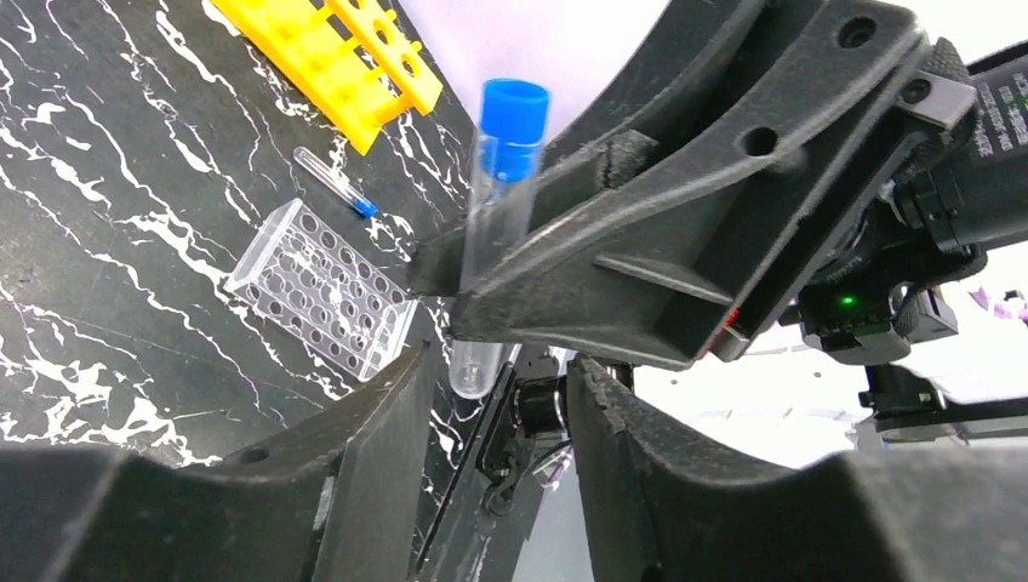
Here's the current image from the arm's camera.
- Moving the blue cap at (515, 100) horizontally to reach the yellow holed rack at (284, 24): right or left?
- Left
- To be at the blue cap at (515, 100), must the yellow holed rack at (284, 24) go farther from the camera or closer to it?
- Closer
